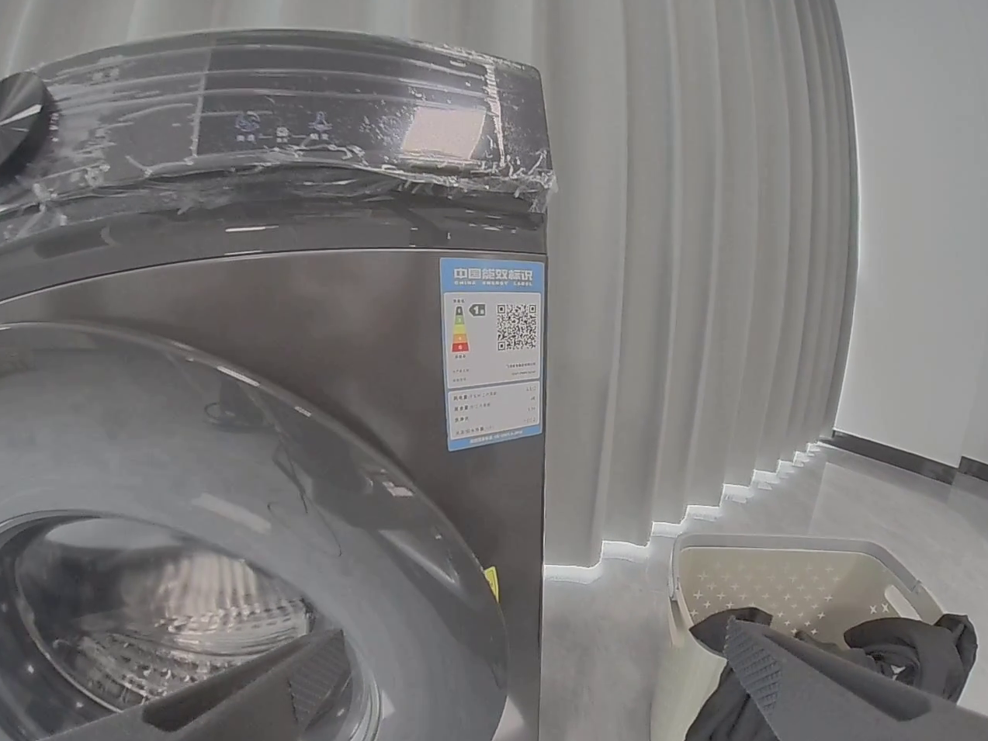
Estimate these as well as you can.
The blue-bordered white label sticker near [488, 301], length end to end?
1: 0.160 m 2: 0.108 m 3: 0.237 m 4: 0.350 m
2: 0.108 m

Given the blue-bordered white label sticker near [488, 301] and the cream laundry basket near [824, 586], return the one closer to the camera.
1: the blue-bordered white label sticker 2: the cream laundry basket
1: the blue-bordered white label sticker

Depth estimate for the dark grey front-loading washing machine near [167, 346], please.
1: 0.082 m 2: 0.123 m
2: 0.123 m

